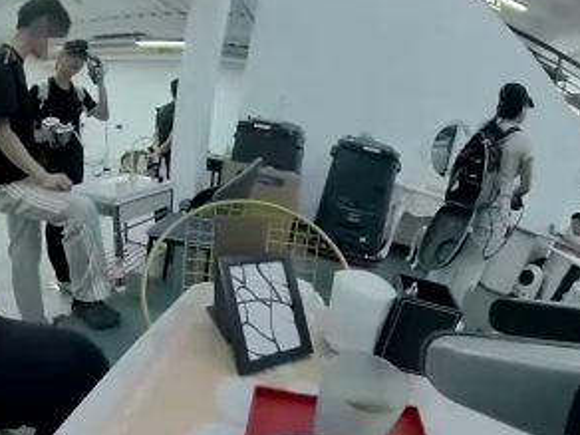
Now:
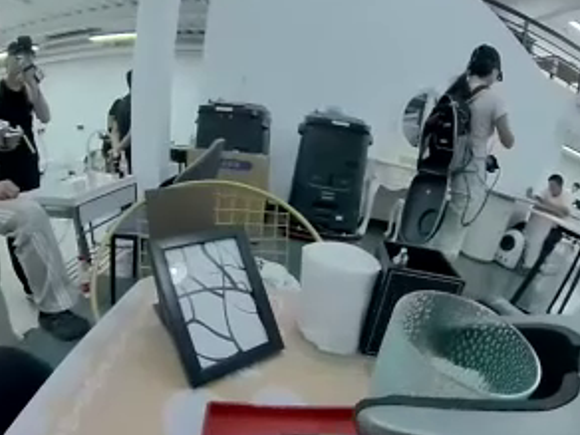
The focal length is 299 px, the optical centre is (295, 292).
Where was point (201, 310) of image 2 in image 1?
[253, 315]
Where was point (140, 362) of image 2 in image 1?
[197, 352]
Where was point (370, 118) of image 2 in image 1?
[400, 146]
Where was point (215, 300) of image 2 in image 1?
[264, 309]
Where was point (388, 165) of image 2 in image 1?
[414, 192]
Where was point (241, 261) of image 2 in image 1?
[285, 279]
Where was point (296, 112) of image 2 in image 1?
[330, 135]
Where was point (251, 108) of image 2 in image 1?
[287, 127]
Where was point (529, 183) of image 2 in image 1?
[551, 220]
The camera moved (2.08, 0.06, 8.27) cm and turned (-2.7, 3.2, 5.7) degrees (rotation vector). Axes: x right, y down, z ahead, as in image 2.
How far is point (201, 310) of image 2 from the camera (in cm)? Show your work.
Match in image 1: (253, 315)
Lens distortion: small
Without the rotation = (253, 315) rotated by (2.7, -3.2, -5.7) degrees = (238, 306)
Parallax in x = 238 - 201 = 37 px
Pixels from centre = 238 - 295 = -57 px
Depth = (focal length * move right - pixels from centre * move ahead) / parallax = (299 * 2.08 - (-57) * 8.27) / 37 = (621.92 - (-471.39)) / 37 = 1093.31 / 37 = 29.5 cm
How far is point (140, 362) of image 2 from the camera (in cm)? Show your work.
Match in image 1: (197, 352)
Lens distortion: too large to triangulate
Depth ~ 28.7 cm
